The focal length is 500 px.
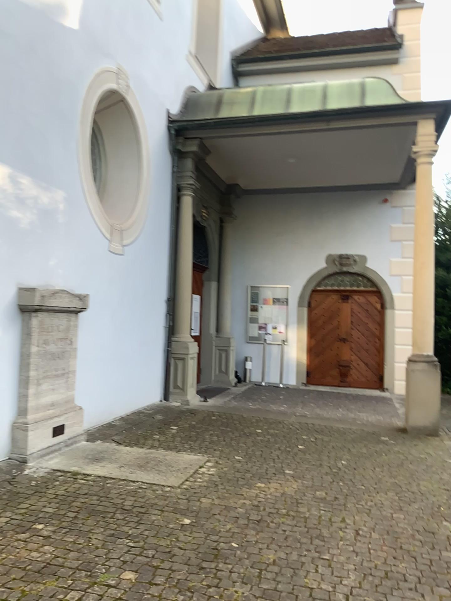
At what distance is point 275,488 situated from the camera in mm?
4223

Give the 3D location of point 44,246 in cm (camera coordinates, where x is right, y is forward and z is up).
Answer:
(-179, 497, 47)

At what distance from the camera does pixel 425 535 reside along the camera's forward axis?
131 inches

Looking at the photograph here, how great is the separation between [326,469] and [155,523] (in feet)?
6.85

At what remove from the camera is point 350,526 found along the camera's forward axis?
3424mm

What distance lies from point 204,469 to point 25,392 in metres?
1.86

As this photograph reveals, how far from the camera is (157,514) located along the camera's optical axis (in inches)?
139

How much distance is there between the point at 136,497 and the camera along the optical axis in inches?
151

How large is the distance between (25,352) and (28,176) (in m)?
1.68

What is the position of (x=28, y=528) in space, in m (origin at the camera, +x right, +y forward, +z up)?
(-1.25, 3.18, -1.49)

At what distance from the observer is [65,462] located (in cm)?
457

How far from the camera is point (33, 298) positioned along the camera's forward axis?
4836mm

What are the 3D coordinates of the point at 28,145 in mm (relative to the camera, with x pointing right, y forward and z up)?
(-1858, 4719, 1405)

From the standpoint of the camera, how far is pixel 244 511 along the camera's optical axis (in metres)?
3.63

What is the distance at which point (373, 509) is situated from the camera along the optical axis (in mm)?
3771
